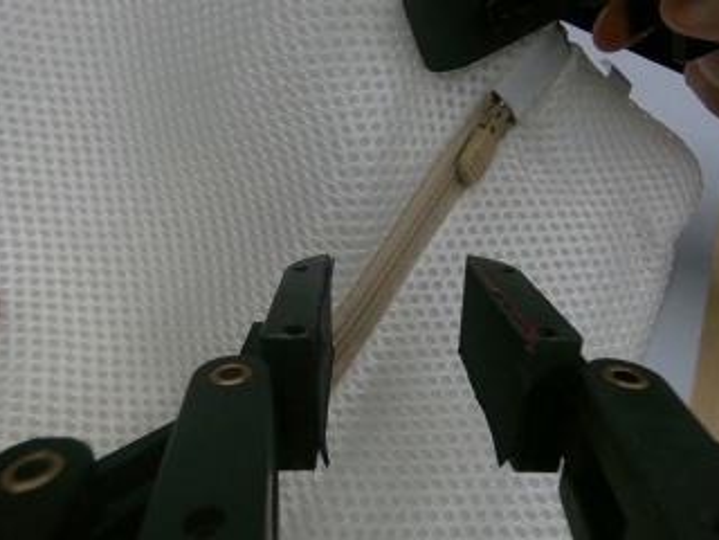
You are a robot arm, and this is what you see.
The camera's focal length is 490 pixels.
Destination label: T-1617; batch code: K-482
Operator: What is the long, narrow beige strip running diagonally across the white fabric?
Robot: A zipper
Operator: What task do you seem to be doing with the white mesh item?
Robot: Working its zipper
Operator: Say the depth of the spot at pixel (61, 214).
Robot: 16.4 centimetres
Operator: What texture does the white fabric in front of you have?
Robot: A mesh of small holes
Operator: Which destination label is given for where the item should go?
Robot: T-1617
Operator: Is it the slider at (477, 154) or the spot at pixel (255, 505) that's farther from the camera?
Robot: The slider at (477, 154)
